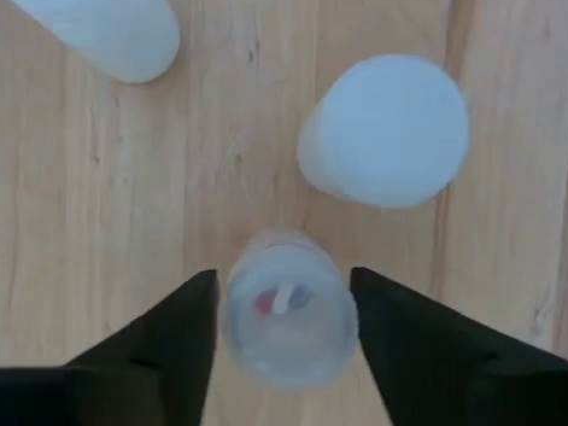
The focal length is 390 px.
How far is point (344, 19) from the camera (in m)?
0.140
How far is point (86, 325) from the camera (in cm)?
15.1
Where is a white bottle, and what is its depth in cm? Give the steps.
Pixel: (384, 138)
Edges: (355, 200), (424, 60)
Apparent size = √((424 - 355)² + (200 - 60)²) = 156 px
Actual size ≈ 3.2 cm
Distance from the camera = focal length × actual size / apparent size = 390 × 3.2 / 156 = 8.0 cm
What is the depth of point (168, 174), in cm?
14.6
